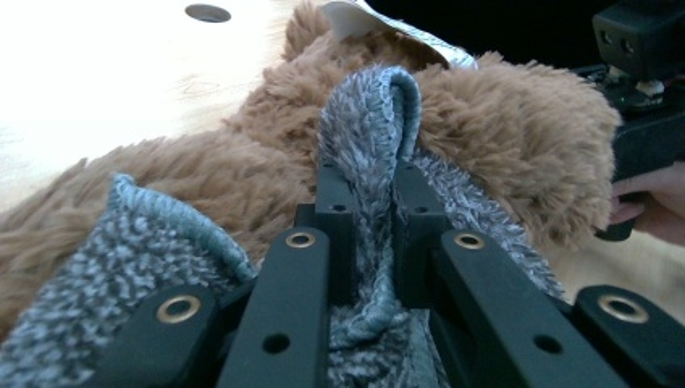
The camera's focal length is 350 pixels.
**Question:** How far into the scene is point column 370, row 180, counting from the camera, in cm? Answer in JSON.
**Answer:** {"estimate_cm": 10.0}

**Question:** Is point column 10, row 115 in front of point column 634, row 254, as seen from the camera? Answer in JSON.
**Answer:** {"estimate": true}

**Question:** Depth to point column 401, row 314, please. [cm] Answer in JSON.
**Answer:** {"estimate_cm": 8.8}

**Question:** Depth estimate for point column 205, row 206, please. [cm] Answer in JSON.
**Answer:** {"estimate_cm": 12.3}

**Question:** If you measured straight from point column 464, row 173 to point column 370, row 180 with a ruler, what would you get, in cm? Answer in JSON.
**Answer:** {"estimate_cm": 5.5}

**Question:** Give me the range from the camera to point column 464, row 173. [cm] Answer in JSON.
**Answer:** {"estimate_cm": 13.7}

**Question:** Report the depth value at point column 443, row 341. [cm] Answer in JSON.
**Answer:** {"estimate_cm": 7.5}

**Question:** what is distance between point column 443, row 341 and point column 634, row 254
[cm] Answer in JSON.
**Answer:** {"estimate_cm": 29.0}

